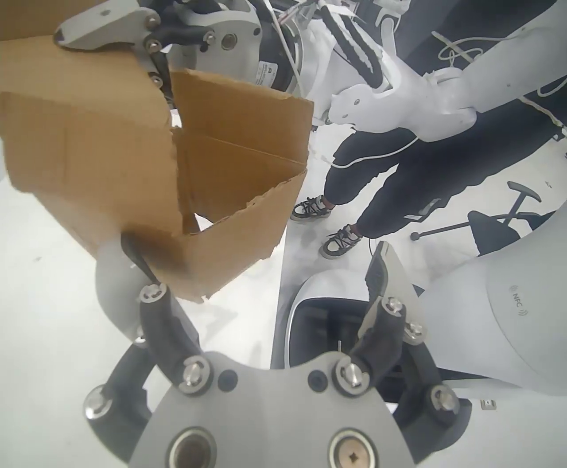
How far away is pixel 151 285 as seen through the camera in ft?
0.270

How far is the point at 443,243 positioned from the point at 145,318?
199.1 cm

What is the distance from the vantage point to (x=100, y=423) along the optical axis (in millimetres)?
54

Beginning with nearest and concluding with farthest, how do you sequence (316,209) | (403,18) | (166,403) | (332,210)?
(166,403)
(316,209)
(332,210)
(403,18)

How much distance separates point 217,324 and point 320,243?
1.043 meters

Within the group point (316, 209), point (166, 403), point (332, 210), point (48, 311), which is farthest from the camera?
point (332, 210)

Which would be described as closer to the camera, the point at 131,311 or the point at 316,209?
the point at 131,311

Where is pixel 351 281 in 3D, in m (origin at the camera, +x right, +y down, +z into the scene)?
(0.301, 0.189, 0.840)

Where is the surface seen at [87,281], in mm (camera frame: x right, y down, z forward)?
(-311, 78, 335)

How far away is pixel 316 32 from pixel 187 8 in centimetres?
11.1

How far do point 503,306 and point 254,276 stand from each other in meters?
0.369

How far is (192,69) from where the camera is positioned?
14.2 centimetres

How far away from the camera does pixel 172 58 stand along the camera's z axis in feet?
0.486

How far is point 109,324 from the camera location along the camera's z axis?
31.2 centimetres

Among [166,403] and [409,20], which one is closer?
[166,403]

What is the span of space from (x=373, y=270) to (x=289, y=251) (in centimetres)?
114.3

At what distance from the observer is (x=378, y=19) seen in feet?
7.671

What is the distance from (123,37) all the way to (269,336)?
385 millimetres

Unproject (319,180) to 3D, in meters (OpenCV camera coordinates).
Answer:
(0.337, -0.410, 1.630)

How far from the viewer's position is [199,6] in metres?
0.118

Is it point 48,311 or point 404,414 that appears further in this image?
point 48,311

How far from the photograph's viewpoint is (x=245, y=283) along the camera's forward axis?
0.395m

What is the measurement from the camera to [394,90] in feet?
0.811
